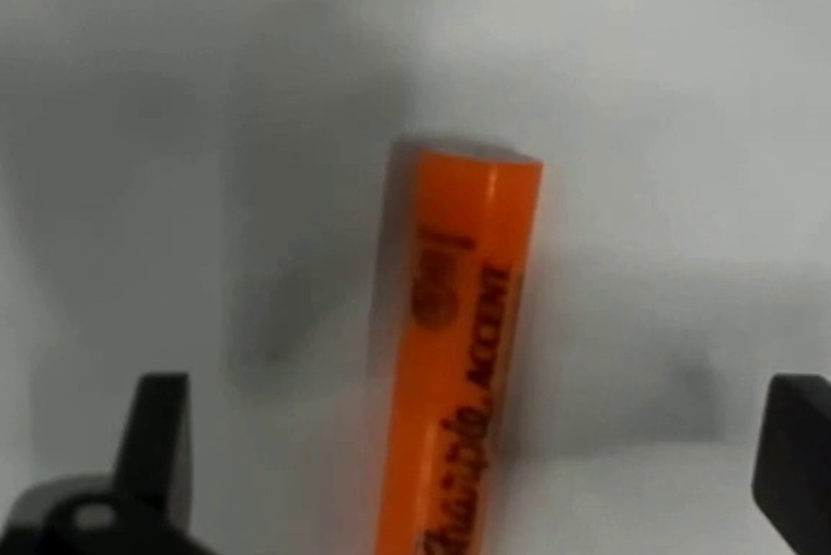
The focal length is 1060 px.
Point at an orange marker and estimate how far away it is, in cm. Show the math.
Position in the image: (473, 188)
Edge pixels: (392, 394), (501, 411)
Size in the image = √((501 - 392)² + (411 - 394)²) = 110 px
True size ≈ 1.6 cm
Depth = focal length × true size / size in the image = 1060 × 1.6 / 110 = 15.4 cm
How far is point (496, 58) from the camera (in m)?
0.160
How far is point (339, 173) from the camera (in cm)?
16.4
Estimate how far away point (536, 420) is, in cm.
17.5
